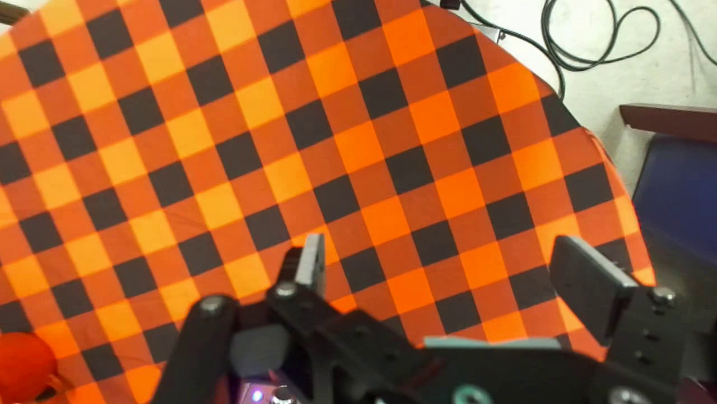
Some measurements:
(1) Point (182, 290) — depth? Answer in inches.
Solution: ~17.9in
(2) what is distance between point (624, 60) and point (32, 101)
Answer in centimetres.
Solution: ~125.9cm
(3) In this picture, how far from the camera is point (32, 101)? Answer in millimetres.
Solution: ~432mm
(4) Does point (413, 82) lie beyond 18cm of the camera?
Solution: yes
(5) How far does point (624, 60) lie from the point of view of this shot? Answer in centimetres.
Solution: ~108.4cm
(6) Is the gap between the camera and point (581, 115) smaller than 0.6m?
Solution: no
